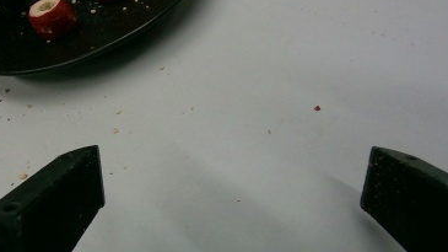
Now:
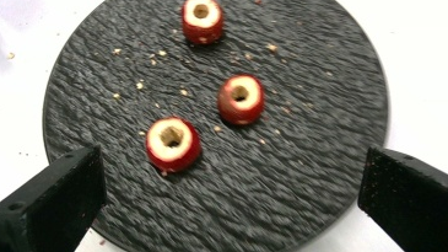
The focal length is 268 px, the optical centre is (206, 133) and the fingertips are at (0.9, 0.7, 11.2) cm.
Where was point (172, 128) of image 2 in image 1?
[49, 1]
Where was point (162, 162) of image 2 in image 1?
[37, 20]
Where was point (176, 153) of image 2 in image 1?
[46, 11]
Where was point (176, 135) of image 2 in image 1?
[50, 4]
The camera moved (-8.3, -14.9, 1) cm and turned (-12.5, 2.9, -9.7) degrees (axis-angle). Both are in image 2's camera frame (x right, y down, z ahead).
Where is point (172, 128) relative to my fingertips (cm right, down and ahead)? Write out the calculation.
In image 1: (49, 1)
Lens distortion: small
Without the rotation = (49, 1) rotated by (12.5, -2.9, 9.7) degrees = (37, -121)
Disparity in y = -121 - 128 = -249 px
Pixels from centre = -121 - 133 = -254 px
Depth = (focal length × move down - pixels from centre × move ahead) / disparity = (268 × (-14.9) - (-254) × 1) / (-249) = (-3993.2 - (-254)) / (-249) = -3739.2 / (-249) = 15.0 cm
Right of the camera = (x - centre x) × depth / focal length = (172 - 206) × 15.0 / 268 = -1.9 cm
Down from the camera = (y - centre y) × depth / focal length = (128 - 133) × 15.0 / 268 = -0.3 cm
From the fingertips = (right, down, depth) - fingertips = (-1.9, -0.3, 15.0) - (0.9, 0.7, 11.2) = (-2.8, -1.0, 3.8) cm
Would closing now pinch that exact spot? no
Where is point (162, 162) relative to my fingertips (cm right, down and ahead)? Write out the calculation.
In image 1: (37, 20)
Lens distortion: small
Without the rotation = (37, 20) rotated by (12.5, -2.9, 9.7) degrees = (22, -98)
Disparity in y = -98 - 162 = -260 px
Pixels from centre = -98 - 133 = -231 px
Depth = (focal length × move down - pixels from centre × move ahead) / disparity = (268 × (-14.9) - (-231) × 1) / (-260) = (-3993.2 - (-231)) / (-260) = -3762.2 / (-260) = 14.5 cm
Right of the camera = (x - centre x) × depth / focal length = (162 - 206) × 14.5 / 268 = -2.4 cm
Down from the camera = (y - centre y) × depth / focal length = (162 - 133) × 14.5 / 268 = 1.6 cm
From the fingertips = (right, down, depth) - fingertips = (-2.4, 1.6, 14.5) - (0.9, 0.7, 11.2) = (-3.3, 0.9, 3.3) cm
Would closing now pinch that exact spot? no
